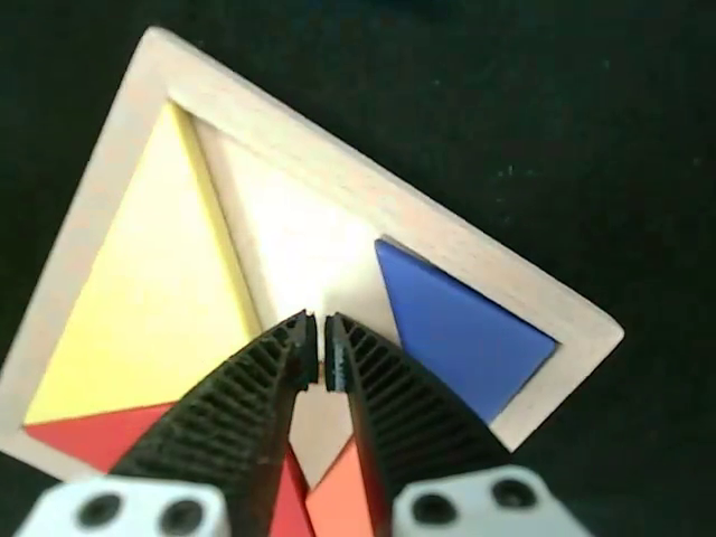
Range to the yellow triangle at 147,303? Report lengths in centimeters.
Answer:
13.0
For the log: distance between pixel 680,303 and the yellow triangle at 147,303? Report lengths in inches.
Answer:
5.4
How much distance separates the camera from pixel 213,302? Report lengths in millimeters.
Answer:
129
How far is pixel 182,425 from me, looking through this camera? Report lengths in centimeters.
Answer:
9.3
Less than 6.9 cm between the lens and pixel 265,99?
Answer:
no
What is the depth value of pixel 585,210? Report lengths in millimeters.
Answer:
123
